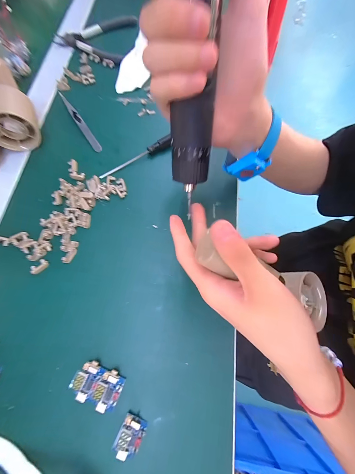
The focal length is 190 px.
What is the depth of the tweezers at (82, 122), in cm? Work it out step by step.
Edge pixels: (58, 91), (100, 152)
Actual span parallel to the image plane: about 11.1 cm
Span in pixels = sqrt((100 - 58)^2 + (152 - 91)^2) = 74 px
Depth = focal length * actual span / span in pixels = 190 * 11.1 / 74 = 28.5 cm
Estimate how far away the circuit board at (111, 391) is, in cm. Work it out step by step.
Edge pixels: (117, 371), (97, 412)
Actual span parallel to the image plane: about 4.3 cm
Span in pixels = sqrt((117 - 97)^2 + (412 - 371)^2) = 46 px
Depth = focal length * actual span / span in pixels = 190 * 4.3 / 46 = 17.8 cm
